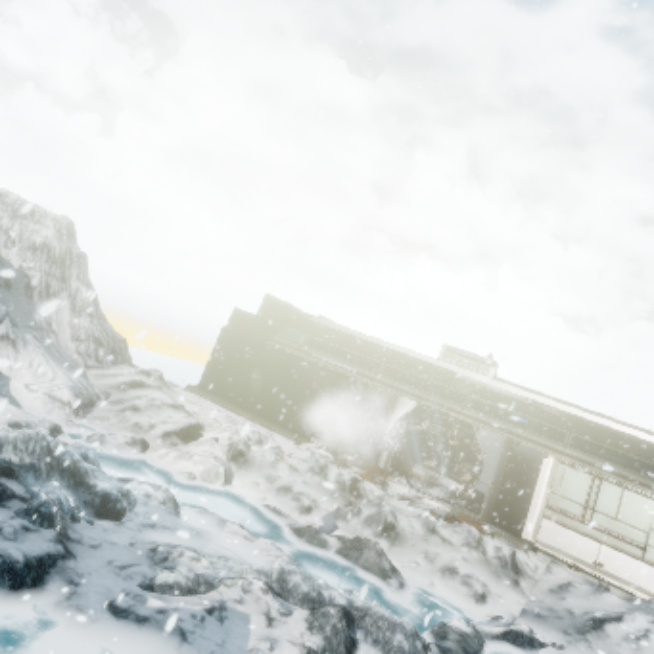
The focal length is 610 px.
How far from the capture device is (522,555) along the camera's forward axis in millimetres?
19037

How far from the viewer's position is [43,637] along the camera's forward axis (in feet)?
28.6

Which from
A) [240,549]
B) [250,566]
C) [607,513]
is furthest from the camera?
[607,513]

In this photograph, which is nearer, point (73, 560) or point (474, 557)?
point (73, 560)

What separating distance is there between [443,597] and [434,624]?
54.5 inches

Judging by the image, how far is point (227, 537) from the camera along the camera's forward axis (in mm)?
14286

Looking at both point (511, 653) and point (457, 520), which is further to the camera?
point (457, 520)

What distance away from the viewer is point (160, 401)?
2106 cm

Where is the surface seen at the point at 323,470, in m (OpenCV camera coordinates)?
(-0.02, 4.13, 19.50)

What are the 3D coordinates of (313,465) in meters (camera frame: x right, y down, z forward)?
(-0.31, 4.01, 19.72)

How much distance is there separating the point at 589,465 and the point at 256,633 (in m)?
13.8

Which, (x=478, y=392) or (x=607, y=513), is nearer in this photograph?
(x=607, y=513)

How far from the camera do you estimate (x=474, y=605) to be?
51.6 feet

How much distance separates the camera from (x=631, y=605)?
663 inches

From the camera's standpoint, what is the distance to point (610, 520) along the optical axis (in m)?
19.3

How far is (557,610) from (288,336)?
14187 millimetres

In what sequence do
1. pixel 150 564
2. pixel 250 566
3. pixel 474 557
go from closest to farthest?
1. pixel 150 564
2. pixel 250 566
3. pixel 474 557

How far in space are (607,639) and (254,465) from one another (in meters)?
10.0

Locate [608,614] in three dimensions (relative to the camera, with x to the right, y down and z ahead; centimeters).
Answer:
(689, 679, 1587)

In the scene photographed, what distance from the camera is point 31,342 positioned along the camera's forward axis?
21.3 metres

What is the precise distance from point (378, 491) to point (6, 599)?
520 inches

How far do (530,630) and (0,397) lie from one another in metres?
14.5

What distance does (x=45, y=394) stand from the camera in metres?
18.9
